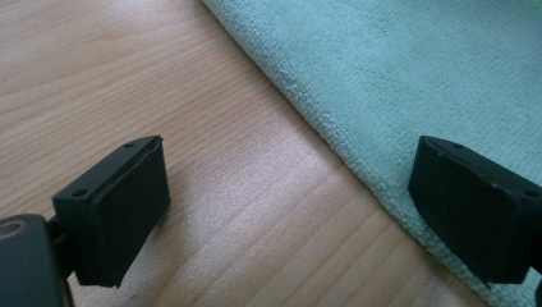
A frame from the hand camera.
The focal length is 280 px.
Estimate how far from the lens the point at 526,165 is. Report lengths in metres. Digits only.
0.098
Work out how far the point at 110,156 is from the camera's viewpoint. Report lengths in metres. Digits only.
0.073
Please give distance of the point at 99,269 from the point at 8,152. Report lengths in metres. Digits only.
0.078
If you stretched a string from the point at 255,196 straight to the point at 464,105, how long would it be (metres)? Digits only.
0.090
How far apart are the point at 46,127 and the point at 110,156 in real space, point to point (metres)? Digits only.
0.059
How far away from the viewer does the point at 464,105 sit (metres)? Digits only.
0.110
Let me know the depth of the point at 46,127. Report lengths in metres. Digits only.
0.108
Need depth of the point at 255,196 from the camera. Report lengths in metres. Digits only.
0.099
